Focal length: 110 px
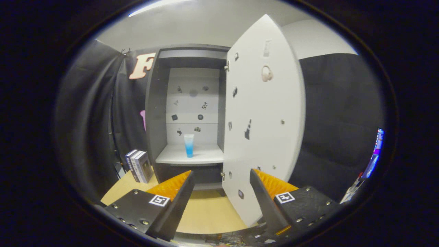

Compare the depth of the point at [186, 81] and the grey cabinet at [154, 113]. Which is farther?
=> the point at [186, 81]
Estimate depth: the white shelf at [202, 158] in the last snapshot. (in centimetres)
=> 50.8 centimetres
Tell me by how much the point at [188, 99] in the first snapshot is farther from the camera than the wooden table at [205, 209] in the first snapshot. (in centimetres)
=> 24.1 centimetres
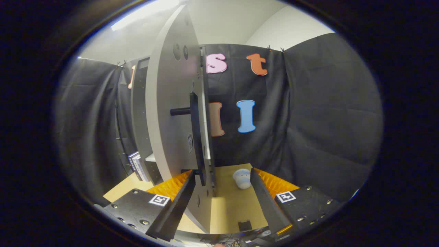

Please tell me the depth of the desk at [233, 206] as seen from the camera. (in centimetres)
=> 47.6 centimetres
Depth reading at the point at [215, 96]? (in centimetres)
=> 85.4 centimetres
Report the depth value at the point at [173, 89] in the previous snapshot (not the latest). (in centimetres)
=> 65.5 centimetres
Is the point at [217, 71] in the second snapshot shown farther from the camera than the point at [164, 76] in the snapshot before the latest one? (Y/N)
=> Y
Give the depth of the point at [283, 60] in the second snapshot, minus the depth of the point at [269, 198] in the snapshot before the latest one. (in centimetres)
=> 78.4 centimetres
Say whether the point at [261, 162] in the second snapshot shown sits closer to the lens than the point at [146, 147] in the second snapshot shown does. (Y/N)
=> N
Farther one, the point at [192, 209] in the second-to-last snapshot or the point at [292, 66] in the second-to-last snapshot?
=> the point at [192, 209] in the second-to-last snapshot
